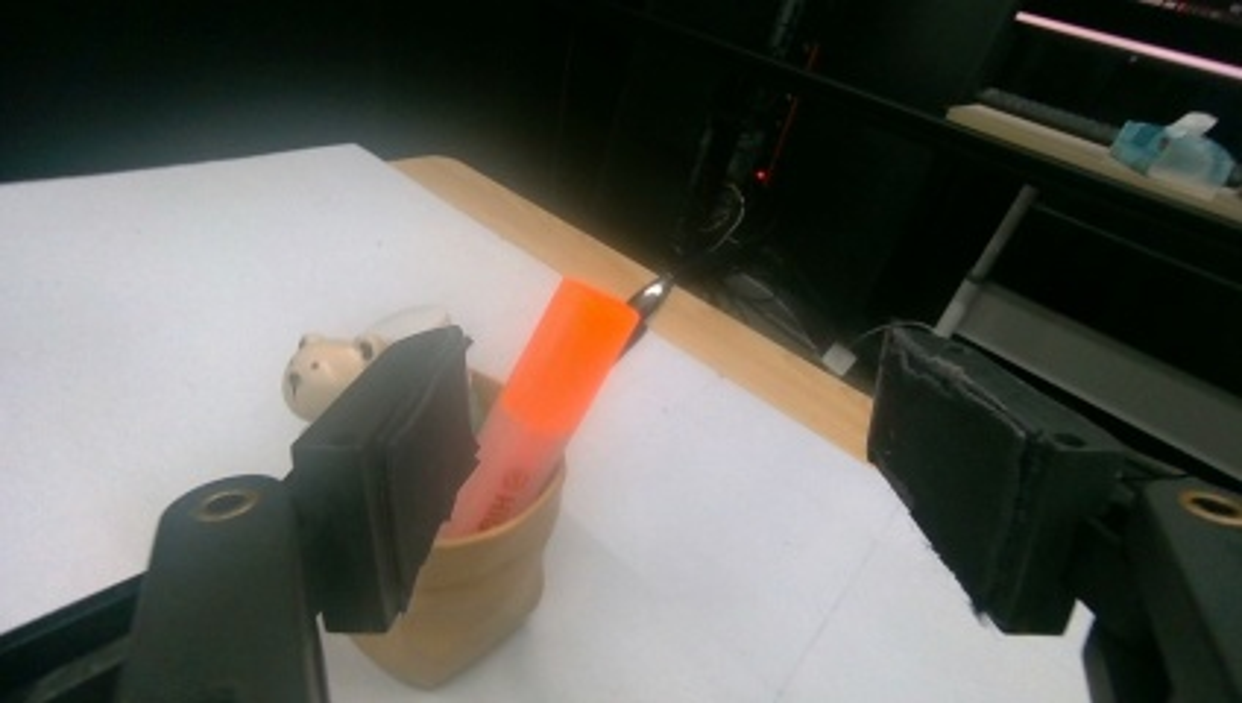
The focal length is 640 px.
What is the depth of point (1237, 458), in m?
1.290
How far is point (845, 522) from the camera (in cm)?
30.8
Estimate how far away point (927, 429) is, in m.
0.085
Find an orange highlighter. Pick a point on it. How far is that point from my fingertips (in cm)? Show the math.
Where the fingertips would meet: pixel (670, 388), depth ~ 11.2 cm
Orange highlighter: pixel (581, 338), depth ~ 16.9 cm
Forward = object depth - fingertip depth = 16.9 - 11.2 = 5.7 cm
Right of the fingertips ~ -1.9 cm
Down from the fingertips ~ -1.0 cm
Straight-line distance = sqrt(forward**2 + right**2 + down**2) = sqrt(5.7**2 + (-1.9)**2 + (-1.0)**2) = 6.1 cm
